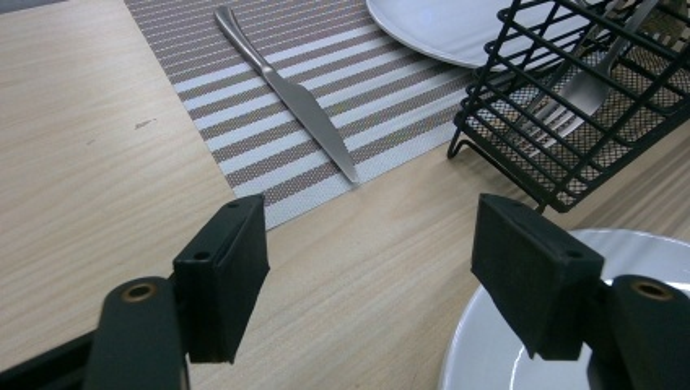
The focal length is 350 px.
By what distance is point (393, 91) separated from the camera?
10.61 inches

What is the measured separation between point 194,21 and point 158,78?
8.4 centimetres

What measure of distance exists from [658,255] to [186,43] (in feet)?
1.152

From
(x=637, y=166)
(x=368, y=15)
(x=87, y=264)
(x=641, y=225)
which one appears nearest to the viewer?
(x=87, y=264)

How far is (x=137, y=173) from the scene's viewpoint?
0.698ft

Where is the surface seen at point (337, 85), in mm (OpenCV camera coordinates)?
(-5, -85, 270)

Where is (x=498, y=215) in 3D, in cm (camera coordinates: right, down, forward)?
(3.9, 0.5, 8.9)

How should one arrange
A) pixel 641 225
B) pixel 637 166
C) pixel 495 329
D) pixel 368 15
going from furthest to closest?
pixel 368 15
pixel 637 166
pixel 641 225
pixel 495 329

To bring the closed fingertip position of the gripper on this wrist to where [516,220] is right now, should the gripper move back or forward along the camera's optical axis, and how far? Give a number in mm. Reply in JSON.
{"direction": "back", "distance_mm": 29}

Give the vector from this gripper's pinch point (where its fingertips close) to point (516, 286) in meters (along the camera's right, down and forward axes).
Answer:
(0.030, 0.014, -0.032)

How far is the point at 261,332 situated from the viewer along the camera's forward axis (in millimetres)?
163

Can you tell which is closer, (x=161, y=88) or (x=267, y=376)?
(x=267, y=376)

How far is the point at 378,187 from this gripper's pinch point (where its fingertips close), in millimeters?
103

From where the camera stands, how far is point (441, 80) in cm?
28.1

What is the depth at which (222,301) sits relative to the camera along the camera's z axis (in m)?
0.071

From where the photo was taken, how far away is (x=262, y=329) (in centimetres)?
16.3

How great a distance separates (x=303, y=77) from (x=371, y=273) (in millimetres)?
168

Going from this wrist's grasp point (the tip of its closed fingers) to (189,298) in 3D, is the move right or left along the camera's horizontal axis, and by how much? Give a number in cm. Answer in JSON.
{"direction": "left", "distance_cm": 4.0}

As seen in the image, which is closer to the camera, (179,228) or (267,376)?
(267,376)

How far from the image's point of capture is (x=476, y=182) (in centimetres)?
22.1

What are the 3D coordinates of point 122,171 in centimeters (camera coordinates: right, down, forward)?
(-13.4, -1.5, 21.3)

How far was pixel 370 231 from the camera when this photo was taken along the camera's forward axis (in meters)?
0.197

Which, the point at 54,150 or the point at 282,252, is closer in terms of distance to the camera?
the point at 282,252

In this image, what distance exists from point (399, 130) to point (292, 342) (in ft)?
0.502

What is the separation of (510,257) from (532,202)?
0.494ft

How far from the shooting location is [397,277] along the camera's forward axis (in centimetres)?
18.2

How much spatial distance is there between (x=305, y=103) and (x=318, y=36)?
96 millimetres
